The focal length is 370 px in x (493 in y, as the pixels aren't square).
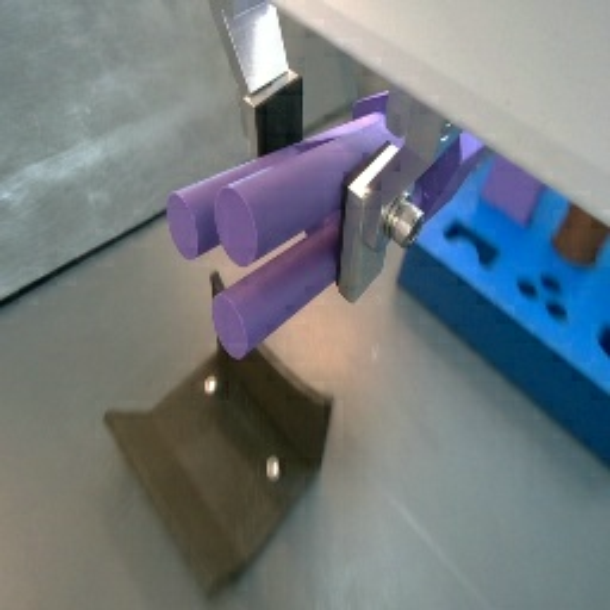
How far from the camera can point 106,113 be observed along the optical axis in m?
0.407

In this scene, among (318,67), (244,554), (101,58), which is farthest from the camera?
(318,67)

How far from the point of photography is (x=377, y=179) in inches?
4.24

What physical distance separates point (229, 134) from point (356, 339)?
27.3 cm

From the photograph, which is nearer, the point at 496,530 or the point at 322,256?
the point at 322,256

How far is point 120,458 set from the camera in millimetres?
283

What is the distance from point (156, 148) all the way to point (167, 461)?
286mm

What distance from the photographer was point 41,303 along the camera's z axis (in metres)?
0.355

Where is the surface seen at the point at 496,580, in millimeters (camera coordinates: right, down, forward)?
(138, 143, 255)

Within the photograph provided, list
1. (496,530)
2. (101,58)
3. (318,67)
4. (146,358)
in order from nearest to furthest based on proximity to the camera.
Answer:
(496,530)
(146,358)
(101,58)
(318,67)

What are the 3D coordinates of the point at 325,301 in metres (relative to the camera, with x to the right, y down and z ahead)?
(0.028, -0.003, 0.383)

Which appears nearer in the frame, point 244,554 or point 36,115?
point 244,554

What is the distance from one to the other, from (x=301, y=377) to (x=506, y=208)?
26.1 centimetres

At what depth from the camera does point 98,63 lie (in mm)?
407

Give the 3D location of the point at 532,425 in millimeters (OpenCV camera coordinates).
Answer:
(205, 79, 322)

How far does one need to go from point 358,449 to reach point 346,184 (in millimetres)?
224

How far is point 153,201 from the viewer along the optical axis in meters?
0.426

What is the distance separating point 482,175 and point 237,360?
1.093ft

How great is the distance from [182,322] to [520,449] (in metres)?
0.311

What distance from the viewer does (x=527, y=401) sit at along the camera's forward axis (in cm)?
33.5

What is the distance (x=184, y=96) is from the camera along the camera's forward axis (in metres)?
0.457

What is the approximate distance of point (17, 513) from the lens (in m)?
0.257

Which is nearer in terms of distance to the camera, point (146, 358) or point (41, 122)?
point (146, 358)
